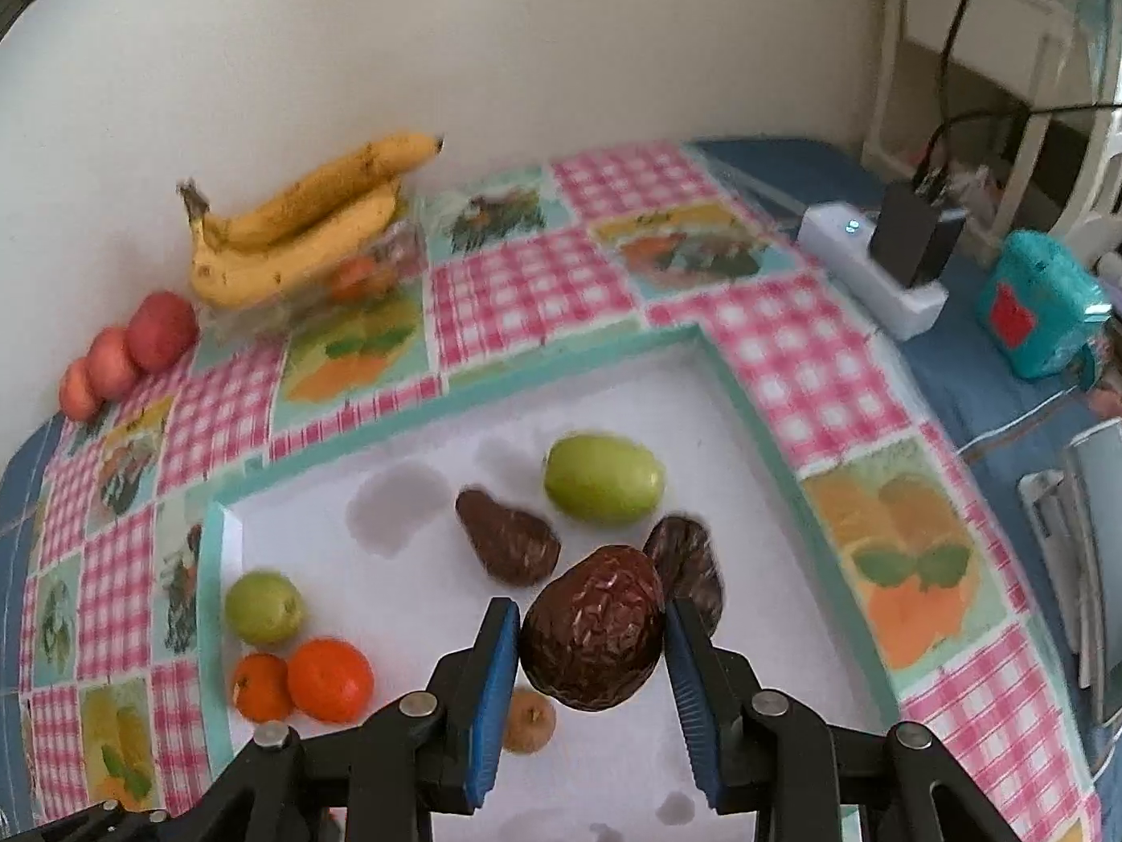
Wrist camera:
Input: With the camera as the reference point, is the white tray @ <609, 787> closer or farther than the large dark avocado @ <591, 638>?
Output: farther
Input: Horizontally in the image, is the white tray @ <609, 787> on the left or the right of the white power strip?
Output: left
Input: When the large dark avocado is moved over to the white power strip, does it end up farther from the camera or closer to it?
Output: farther
